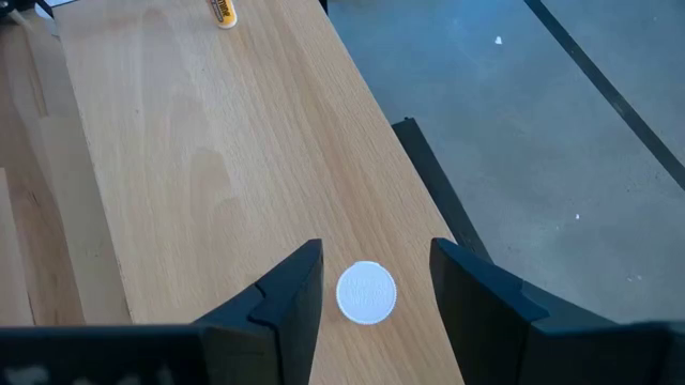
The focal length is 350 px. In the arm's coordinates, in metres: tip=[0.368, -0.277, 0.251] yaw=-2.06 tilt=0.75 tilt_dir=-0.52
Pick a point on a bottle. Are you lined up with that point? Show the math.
Bottle: pixel (367, 293)
Spot straight below the gripper: (372, 275)
Error right in the picture ≈ -0.002 m
Error up in the picture ≈ -0.008 m
Picture right, in the arm's axes = (cos(yaw), sin(yaw)) = (cos(-2.06), sin(-2.06)) = (-0.470, -0.883)
Picture up, in the arm's axes = (-sin(yaw), cos(yaw)) = (0.883, -0.470)
Move = error right × picture right + error up × picture up = -0.002 × (-0.470, -0.883) + (-0.008) × (0.883, -0.470) = (-0.006, 0.006) m
Goal = tip + move = (0.368, -0.277) + (-0.006, 0.006) = (0.362, -0.271) m
Length of the move = √((-0.006)² + 0.006²) = 0.008 m
Lined up (within 0.02 m)? 0.008 < 0.02, so yes
